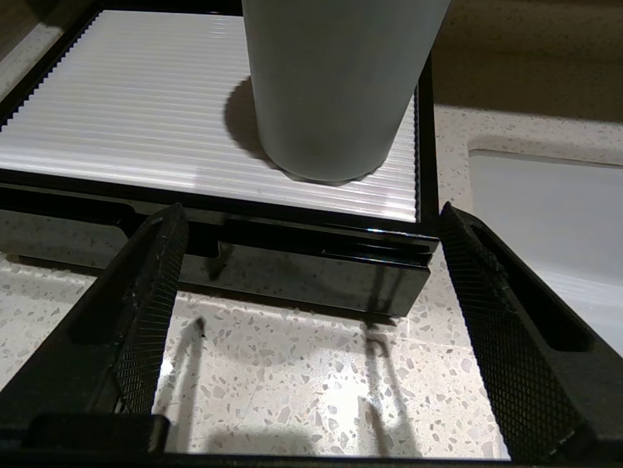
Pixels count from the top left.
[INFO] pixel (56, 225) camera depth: 7.0 in
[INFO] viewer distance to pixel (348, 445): 7.0 in
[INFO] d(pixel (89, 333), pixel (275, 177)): 4.5 in
